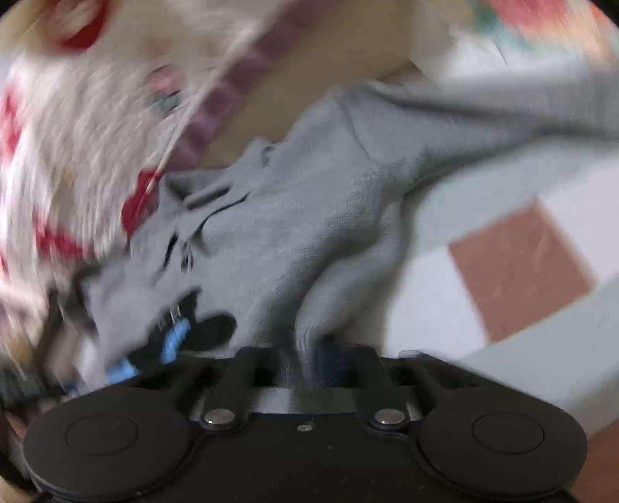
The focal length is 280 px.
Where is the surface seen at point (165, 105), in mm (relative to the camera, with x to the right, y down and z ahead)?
(-214, -252, 359)

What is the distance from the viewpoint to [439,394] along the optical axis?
6.1 cm

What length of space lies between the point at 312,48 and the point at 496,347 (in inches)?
15.39

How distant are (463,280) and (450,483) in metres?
0.14

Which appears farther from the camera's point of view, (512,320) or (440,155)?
(440,155)

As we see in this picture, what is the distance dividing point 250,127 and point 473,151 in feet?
1.06

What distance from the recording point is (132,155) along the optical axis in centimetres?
41.7

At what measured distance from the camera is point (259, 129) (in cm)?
40.3

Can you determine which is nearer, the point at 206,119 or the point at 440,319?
the point at 440,319

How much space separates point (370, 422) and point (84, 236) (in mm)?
731

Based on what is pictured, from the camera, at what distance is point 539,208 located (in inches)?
5.71

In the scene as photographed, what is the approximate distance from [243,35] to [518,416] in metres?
0.43

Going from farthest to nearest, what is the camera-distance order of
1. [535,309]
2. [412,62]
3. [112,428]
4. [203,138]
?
1. [203,138]
2. [412,62]
3. [535,309]
4. [112,428]

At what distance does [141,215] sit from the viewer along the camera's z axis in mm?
511

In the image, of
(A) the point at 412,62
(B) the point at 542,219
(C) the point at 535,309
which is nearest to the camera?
(C) the point at 535,309

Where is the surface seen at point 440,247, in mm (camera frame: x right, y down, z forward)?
(90, -14, 176)

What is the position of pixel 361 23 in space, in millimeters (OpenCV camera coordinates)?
(77, -326, 276)

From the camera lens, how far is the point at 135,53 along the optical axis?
0.943 feet

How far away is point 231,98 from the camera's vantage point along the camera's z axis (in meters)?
0.35

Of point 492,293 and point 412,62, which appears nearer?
point 492,293

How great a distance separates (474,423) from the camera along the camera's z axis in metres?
0.05

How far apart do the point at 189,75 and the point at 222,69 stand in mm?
53

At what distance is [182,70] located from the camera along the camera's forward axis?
320 millimetres
